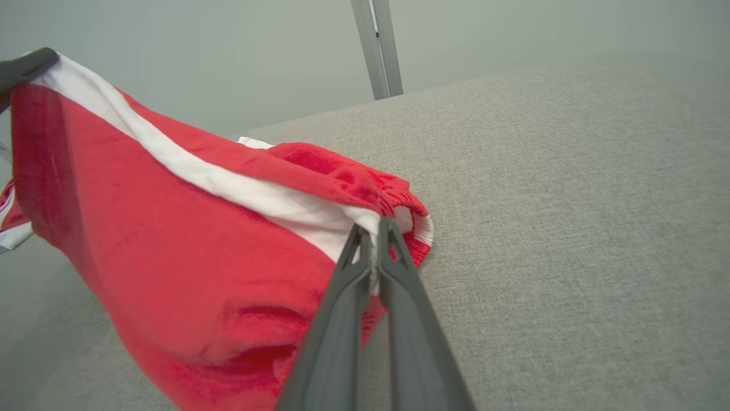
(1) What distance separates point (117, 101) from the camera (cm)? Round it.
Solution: Close to 18 centimetres.
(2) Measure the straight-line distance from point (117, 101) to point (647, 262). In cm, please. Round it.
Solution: Looks like 33 centimetres.
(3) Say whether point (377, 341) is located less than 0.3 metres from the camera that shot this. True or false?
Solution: true
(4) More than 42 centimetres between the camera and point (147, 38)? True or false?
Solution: true
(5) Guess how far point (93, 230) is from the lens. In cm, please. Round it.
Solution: Its depth is about 15 centimetres.
